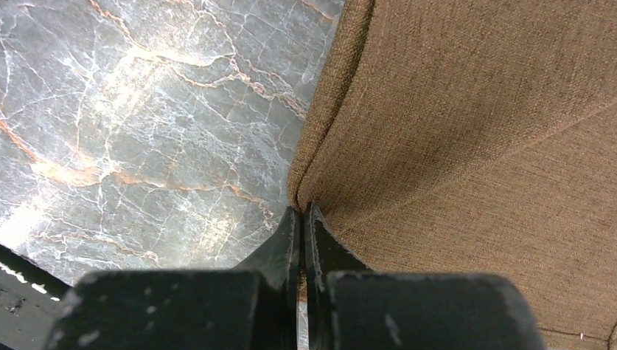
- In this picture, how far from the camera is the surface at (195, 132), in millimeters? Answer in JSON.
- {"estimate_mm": 138}
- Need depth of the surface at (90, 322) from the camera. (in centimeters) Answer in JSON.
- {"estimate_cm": 3.1}
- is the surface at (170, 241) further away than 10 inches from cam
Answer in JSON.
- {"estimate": false}
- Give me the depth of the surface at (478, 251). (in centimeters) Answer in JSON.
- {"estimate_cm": 17.2}
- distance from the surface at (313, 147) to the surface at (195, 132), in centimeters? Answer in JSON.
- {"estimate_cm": 5.2}
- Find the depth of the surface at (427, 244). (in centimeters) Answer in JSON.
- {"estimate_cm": 16.7}
